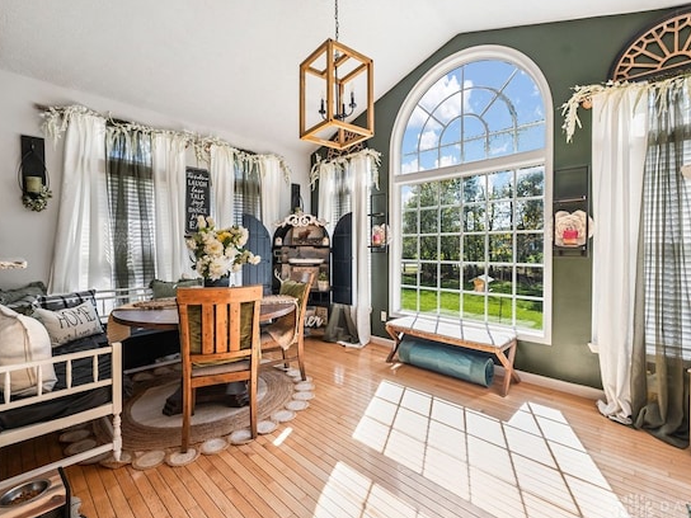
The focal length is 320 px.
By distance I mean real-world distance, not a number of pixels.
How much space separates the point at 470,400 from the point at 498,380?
0.58 meters

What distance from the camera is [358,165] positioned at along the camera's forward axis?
421 centimetres

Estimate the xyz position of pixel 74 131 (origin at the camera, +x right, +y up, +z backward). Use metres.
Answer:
(-2.56, 1.21, -3.16)

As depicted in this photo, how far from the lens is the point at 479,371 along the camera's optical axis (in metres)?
2.81

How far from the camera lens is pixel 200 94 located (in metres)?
3.52

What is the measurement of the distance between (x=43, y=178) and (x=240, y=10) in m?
2.34

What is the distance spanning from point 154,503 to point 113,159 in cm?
316

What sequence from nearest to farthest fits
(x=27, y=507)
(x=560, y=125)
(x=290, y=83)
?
(x=27, y=507), (x=560, y=125), (x=290, y=83)

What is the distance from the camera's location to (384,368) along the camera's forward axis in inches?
131

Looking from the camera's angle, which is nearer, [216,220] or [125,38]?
[125,38]

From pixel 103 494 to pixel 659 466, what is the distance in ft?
9.91

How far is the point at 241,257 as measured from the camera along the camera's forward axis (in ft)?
9.10

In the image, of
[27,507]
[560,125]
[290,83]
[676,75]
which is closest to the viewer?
[27,507]

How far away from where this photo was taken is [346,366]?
11.2 feet

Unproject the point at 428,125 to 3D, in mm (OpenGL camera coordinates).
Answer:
(982, 1570, -3760)

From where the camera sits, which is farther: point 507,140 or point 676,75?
point 507,140

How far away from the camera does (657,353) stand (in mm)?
2170

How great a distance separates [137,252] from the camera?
140 inches

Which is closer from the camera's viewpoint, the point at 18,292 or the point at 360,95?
the point at 18,292

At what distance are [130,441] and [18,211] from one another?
2.37m

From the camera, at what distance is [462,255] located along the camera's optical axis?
346 cm

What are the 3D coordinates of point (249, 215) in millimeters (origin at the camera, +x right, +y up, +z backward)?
(-1266, 585, -4367)

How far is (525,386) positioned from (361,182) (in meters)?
2.87
